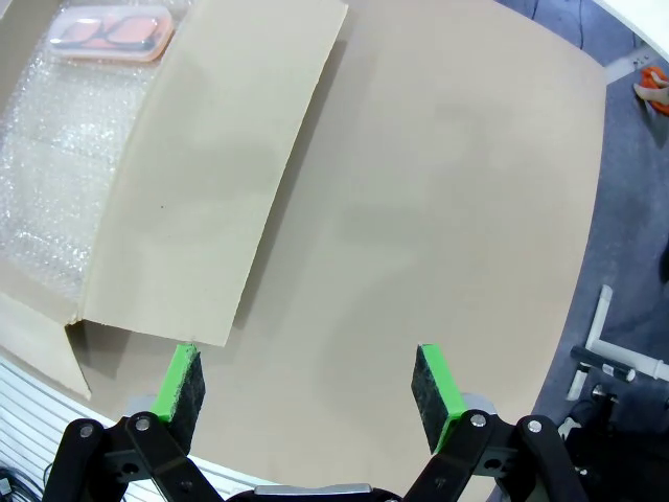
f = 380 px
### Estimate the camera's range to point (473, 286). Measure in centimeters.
About 35.6 centimeters

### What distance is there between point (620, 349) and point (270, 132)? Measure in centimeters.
About 140.9 centimeters

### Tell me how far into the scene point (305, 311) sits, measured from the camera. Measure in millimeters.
About 346 millimeters

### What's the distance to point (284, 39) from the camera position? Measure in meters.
About 0.284 meters

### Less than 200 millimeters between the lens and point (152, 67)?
No

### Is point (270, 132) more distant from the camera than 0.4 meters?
No

